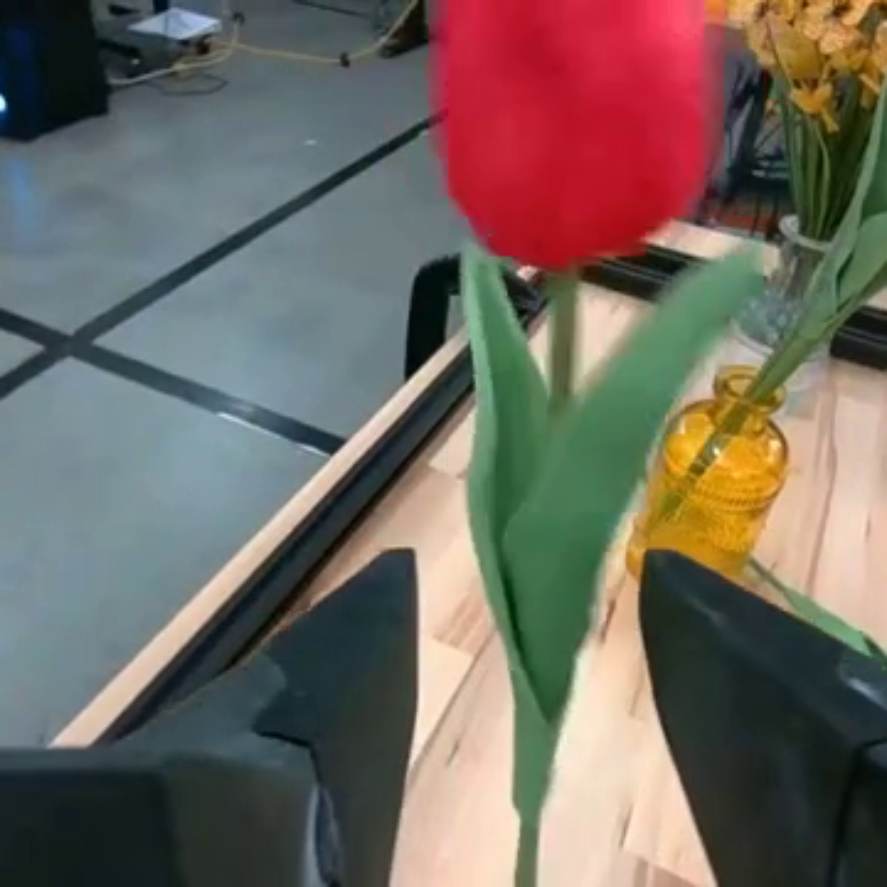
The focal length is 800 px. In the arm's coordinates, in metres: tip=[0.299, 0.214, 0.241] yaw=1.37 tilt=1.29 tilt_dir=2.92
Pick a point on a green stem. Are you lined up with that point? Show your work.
Green stem: pixel (560, 287)
Spot straight below the gripper: below the image
Offset right in the image ≈ 0.003 m
Offset up in the image ≈ 0.031 m
Image right, in the arm's axes = (cos(yaw), sin(yaw)) = (cos(1.37), sin(1.37)) = (0.199, 0.980)
Image up, in the arm's axes = (-sin(yaw), cos(yaw)) = (-0.980, 0.199)
Move = offset right × image right + offset up × image up = 0.003 × (0.199, 0.980) + 0.031 × (-0.980, 0.199) = (-0.030, 0.009) m
Goal = tip + move = (0.299, 0.214) + (-0.030, 0.009) = (0.269, 0.223) m
Distance to move = √((-0.030)² + 0.009²) = 0.031 m
Lined up (within 0.02 m)? 0.031 ≥ 0.02, so no
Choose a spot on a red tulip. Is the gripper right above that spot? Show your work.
Red tulip: pixel (577, 99)
Spot straight below the gripper: below the image
Offset right in the image ≈ -0.001 m
Offset up in the image ≈ 0.019 m
Image right, in the arm's axes = (cos(yaw), sin(yaw)) = (cos(1.37), sin(1.37)) = (0.199, 0.980)
Image up, in the arm's axes = (-sin(yaw), cos(yaw)) = (-0.980, 0.199)
Move = offset right × image right + offset up × image up = -0.001 × (0.199, 0.980) + 0.019 × (-0.980, 0.199) = (-0.019, 0.003) m
Goal = tip + move = (0.299, 0.214) + (-0.019, 0.003) = (0.280, 0.217) m
Distance to move = √((-0.019)² + 0.003²) = 0.019 m
Lined up (within 0.02 m)? 0.019 < 0.02, so yes
